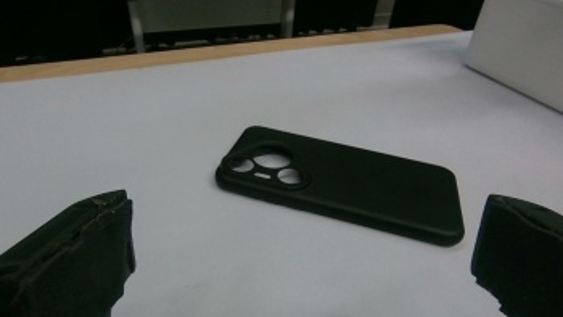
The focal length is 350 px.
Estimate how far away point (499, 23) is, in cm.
39.6
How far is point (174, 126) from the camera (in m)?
0.299
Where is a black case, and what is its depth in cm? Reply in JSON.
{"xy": [343, 181], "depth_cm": 24.0}
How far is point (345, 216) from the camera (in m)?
0.223
